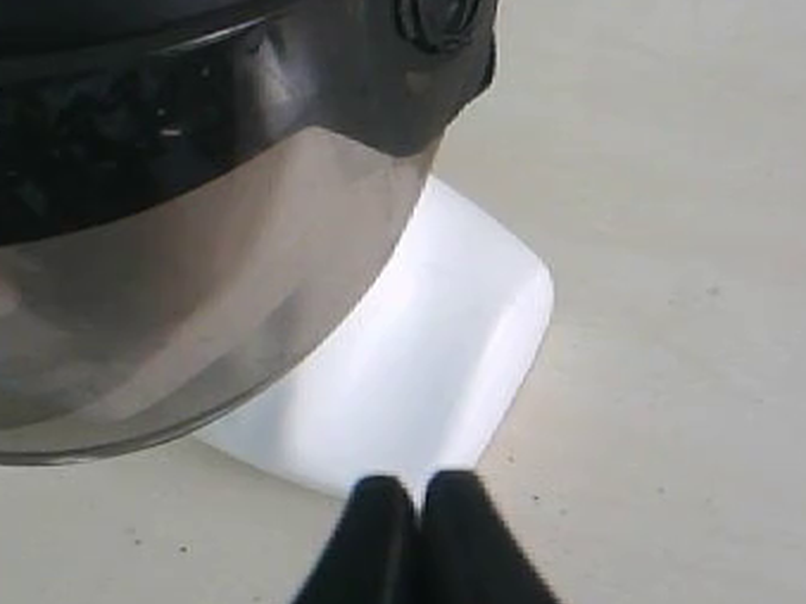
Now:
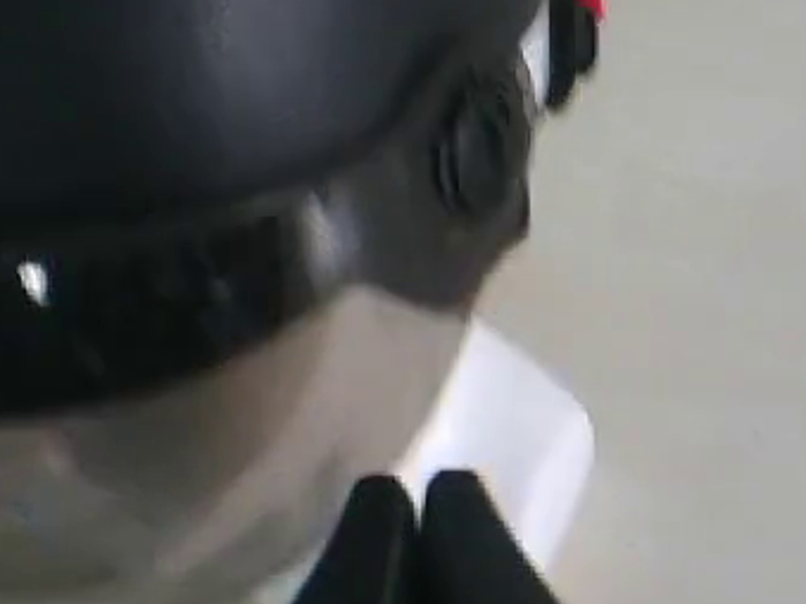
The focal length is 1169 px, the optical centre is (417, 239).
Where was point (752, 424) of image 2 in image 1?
[710, 283]
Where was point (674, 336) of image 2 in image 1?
[637, 197]
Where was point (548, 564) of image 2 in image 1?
[504, 415]
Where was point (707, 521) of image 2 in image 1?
[661, 376]
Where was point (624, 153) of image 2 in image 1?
[595, 13]
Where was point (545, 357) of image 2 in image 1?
[508, 216]
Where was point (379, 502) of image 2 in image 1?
on the gripper
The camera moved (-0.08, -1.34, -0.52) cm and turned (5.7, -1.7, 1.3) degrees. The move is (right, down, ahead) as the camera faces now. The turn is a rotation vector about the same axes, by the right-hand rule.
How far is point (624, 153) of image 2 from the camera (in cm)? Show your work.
In image 1: (595, 13)
Lens distortion: small
Without the rotation = (595, 13) rotated by (-5.7, 1.7, -1.3) degrees = (624, 127)
Shift in y = 127 - 153 = -26 px
Pixels from centre = 127 - 239 = -112 px
Depth = (focal length · move down - pixels from centre · move ahead) / shift = (1169 · (-1.34) - (-112) · (-0.52)) / (-26) = (-1566.46 - 58.24) / (-26) = -1624.7 / (-26) = 62.5 cm
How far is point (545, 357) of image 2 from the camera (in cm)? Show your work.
In image 1: (508, 216)
Lens distortion: small
Without the rotation = (508, 216) rotated by (-5.7, 1.7, -1.3) degrees = (544, 330)
Shift in y = 330 - 357 = -27 px
Pixels from centre = 330 - 239 = 91 px
Depth = (focal length · move down - pixels from centre · move ahead) / shift = (1169 · (-1.34) - 91 · (-0.52)) / (-27) = (-1566.46 - (-47.32)) / (-27) = -1519.14 / (-27) = 56.3 cm
